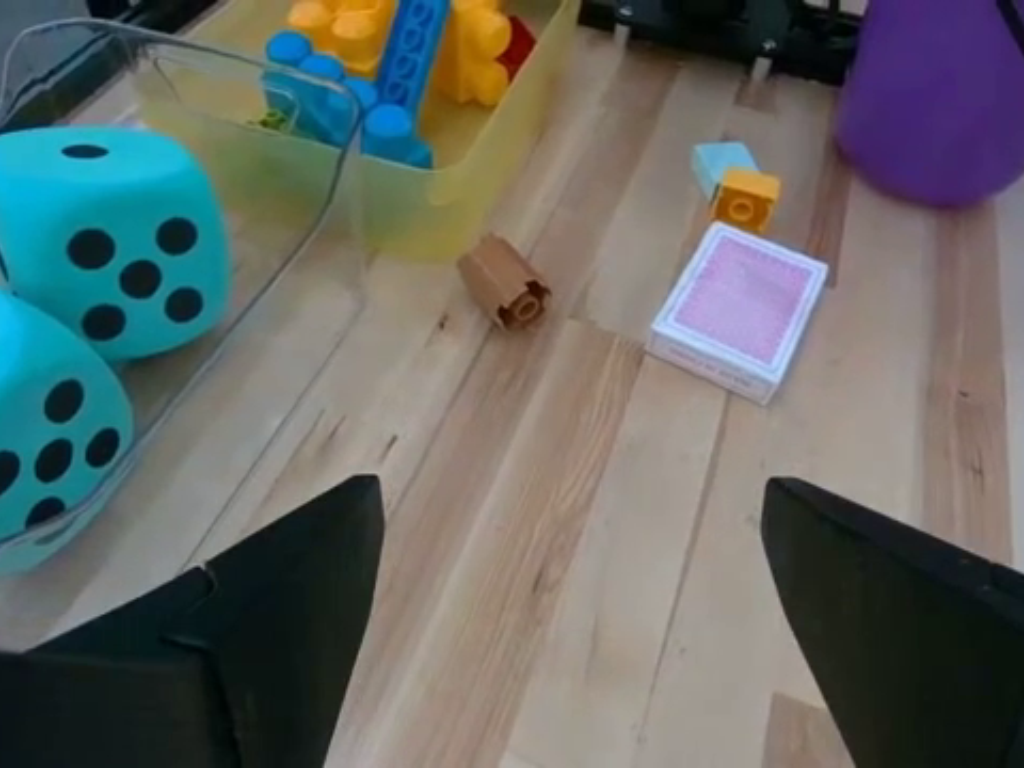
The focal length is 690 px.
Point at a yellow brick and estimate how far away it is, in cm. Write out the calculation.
Position in the image: (749, 190)
Edges: (717, 189), (773, 208)
Span in the image = √((773 − 717)² + (208 − 189)²) = 59 px
Real span ≈ 3.3 cm
Distance = focal length × real span / span in the image = 690 × 3.3 / 59 = 38.6 cm
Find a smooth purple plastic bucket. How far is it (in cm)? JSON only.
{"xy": [952, 116], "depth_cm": 36.9}
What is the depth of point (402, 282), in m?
0.370
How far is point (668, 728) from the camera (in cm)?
24.9
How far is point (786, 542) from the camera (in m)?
0.099
